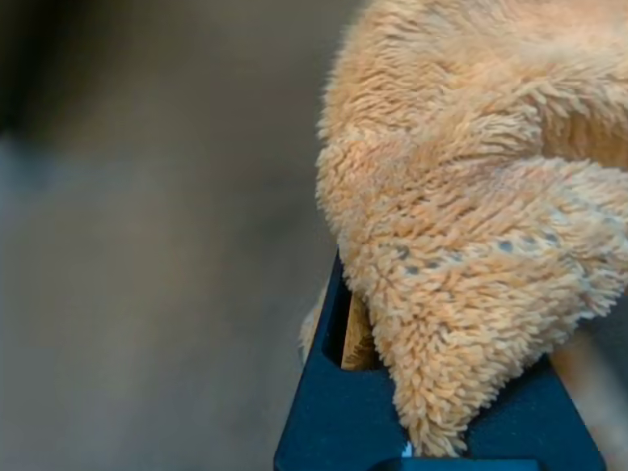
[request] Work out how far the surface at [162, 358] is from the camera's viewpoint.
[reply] 323 mm
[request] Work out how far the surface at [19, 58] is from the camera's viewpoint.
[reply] 387 mm
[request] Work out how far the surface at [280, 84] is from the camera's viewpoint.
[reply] 220 mm
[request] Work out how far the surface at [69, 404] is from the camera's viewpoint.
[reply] 419 mm
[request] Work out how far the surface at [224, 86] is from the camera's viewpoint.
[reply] 246 mm
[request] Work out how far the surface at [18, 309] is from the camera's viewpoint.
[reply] 460 mm
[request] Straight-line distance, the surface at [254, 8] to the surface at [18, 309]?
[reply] 357 mm
